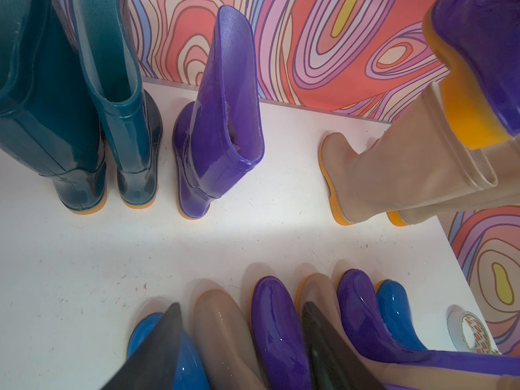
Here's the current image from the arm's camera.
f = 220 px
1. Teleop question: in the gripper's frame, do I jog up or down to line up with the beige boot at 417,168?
down
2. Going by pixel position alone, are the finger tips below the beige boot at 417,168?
yes
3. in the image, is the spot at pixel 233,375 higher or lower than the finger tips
lower
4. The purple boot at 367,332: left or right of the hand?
right
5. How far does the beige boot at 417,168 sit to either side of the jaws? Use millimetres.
280 mm right
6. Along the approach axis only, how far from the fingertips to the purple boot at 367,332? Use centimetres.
16.6 cm
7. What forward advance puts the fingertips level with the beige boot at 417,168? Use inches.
10.4 in
